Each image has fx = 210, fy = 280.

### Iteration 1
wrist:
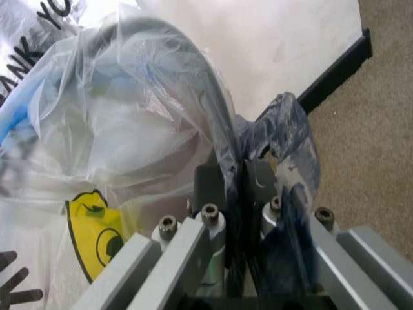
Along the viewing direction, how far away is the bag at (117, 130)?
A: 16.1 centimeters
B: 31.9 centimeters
A

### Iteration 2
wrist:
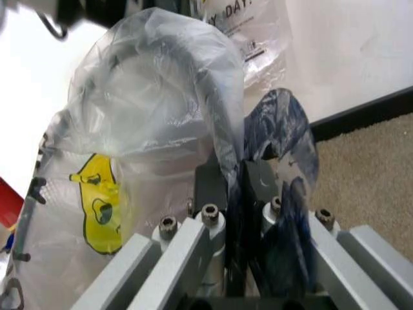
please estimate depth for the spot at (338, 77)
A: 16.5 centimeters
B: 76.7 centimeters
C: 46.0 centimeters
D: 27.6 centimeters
C

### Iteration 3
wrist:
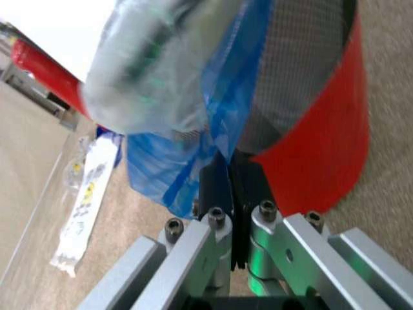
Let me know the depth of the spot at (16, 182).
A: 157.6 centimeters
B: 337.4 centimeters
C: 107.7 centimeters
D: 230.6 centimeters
A
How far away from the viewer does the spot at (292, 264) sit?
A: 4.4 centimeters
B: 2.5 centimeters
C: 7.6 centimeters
C
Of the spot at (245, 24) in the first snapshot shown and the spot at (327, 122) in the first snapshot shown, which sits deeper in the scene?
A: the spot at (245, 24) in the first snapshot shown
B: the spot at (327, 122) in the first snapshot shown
B
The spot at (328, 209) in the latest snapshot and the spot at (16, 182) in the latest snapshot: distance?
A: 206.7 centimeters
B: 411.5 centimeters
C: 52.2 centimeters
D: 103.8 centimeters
A
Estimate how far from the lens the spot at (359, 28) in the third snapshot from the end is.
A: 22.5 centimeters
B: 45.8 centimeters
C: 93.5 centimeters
B
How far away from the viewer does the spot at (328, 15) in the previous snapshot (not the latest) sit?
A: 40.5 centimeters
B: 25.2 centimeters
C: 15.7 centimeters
A
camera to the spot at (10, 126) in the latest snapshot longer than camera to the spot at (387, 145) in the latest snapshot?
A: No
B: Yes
B
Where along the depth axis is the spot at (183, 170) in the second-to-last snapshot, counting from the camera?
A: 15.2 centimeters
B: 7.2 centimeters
A
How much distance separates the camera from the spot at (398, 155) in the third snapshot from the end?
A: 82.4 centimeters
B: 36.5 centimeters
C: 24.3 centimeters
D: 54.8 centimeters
B
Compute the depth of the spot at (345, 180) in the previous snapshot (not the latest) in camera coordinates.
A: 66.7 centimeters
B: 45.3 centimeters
B
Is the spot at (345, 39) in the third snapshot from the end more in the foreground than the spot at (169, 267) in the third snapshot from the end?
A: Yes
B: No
B
